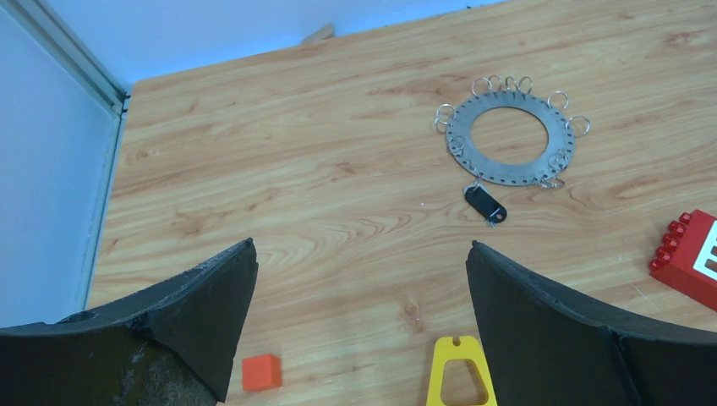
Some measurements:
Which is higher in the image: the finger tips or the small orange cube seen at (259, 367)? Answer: The finger tips are higher in the image.
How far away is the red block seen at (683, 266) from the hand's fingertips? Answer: Something like 300 mm.
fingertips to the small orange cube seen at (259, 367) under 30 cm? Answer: Yes
